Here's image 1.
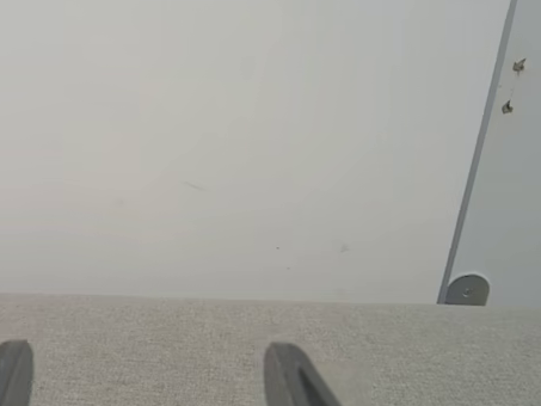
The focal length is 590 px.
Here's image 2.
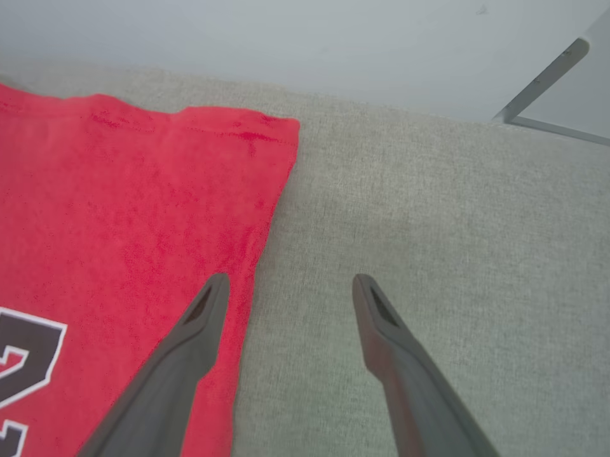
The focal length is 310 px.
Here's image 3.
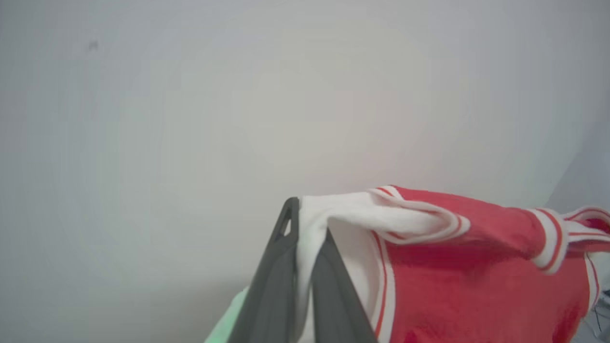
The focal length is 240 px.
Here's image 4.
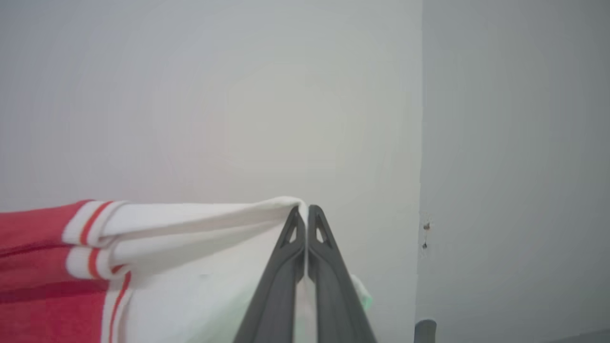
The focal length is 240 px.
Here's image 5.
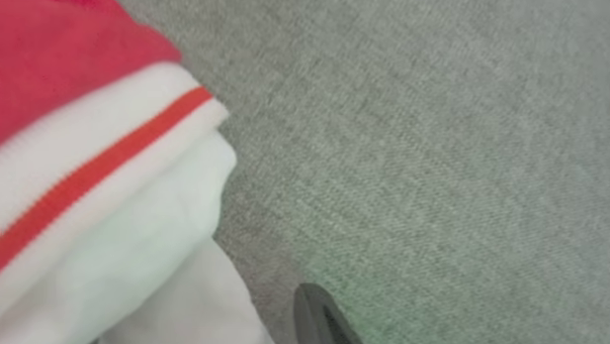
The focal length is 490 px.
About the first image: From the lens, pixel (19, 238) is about 57.8 cm away.
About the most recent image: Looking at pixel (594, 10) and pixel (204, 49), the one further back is pixel (594, 10).
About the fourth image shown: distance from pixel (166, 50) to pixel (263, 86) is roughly 14.1 cm
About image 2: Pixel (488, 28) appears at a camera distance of 30.9 cm.
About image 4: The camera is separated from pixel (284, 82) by 35.0 cm.
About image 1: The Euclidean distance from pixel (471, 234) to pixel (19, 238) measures 46.3 cm.
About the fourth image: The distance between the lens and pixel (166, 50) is 32.4 cm.
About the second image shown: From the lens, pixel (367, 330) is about 9.3 cm away.
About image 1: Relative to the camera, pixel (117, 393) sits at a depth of 30.2 cm.
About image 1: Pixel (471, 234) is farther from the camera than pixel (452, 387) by 31.6 cm.
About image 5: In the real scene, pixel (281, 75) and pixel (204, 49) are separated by 1.9 cm, point to point.
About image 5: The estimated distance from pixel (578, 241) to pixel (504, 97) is 4.5 cm.
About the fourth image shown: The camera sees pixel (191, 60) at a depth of 33.1 cm.
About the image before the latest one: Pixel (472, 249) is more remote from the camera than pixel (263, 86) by 10.3 cm.
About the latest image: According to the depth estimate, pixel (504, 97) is 14.8 cm from the camera.
